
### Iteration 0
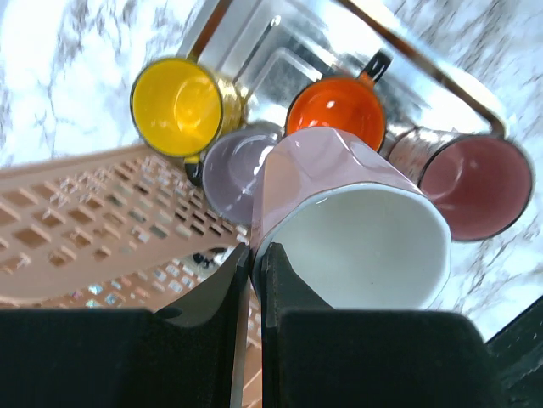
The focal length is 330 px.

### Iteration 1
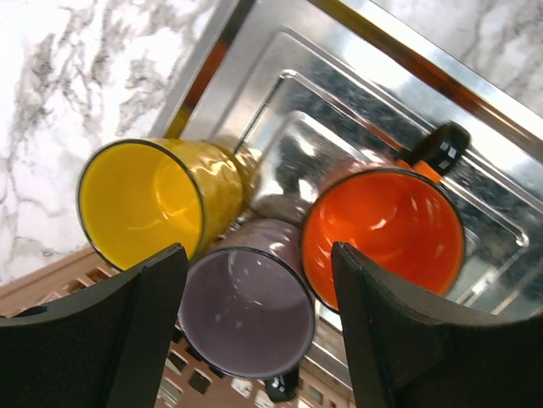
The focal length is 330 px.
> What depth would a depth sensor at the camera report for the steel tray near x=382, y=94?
24.0 cm
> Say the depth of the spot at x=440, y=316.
6.7 cm
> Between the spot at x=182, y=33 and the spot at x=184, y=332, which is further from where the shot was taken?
The spot at x=182, y=33
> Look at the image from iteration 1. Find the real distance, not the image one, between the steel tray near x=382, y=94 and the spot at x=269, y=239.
13.3 cm
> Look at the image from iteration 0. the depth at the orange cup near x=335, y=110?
30.8 cm
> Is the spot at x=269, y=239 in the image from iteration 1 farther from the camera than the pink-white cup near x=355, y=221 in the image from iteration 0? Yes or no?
Yes
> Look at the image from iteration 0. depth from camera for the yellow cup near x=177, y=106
37.0 cm
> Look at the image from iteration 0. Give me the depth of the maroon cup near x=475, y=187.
30.2 cm
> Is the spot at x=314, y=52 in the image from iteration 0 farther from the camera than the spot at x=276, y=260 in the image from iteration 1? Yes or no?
Yes
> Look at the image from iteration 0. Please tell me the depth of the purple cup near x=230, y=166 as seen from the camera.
37.4 cm
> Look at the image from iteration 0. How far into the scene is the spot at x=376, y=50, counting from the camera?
34.3 cm
